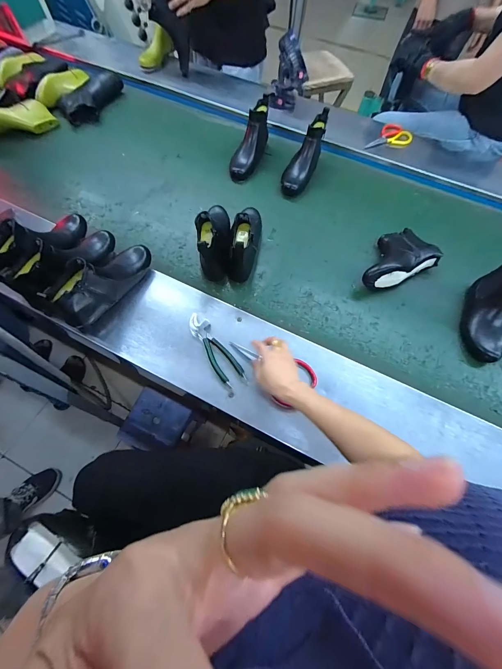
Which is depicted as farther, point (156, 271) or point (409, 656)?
point (156, 271)

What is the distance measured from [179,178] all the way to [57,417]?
3.949ft

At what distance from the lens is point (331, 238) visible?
33.39 inches

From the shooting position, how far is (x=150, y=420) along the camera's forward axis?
1.088 metres

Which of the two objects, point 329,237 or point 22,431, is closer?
point 329,237

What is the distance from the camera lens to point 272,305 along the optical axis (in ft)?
2.429

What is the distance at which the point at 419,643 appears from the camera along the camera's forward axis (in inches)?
4.90

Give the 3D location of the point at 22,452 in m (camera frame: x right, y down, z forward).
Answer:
(-1.014, 0.524, 1.272)

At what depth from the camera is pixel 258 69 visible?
1.265 meters

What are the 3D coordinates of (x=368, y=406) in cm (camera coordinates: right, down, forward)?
(24.3, 15.0, 59.4)

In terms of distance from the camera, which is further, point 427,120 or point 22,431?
point 22,431

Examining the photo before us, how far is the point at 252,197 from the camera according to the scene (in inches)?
35.92

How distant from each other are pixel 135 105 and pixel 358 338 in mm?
1250

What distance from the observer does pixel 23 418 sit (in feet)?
4.326

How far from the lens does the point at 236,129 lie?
1.033 m

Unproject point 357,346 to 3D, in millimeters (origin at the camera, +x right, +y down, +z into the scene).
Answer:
(260, 28, 698)

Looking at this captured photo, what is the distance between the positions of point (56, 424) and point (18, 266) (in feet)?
3.391

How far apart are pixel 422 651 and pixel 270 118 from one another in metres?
1.442

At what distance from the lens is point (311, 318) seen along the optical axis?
0.724 m

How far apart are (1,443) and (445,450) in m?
1.671

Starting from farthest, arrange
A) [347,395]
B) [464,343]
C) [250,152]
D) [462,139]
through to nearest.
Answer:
[462,139]
[250,152]
[464,343]
[347,395]

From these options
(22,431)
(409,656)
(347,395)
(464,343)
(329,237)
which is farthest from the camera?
(22,431)

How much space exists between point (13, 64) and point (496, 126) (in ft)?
5.884
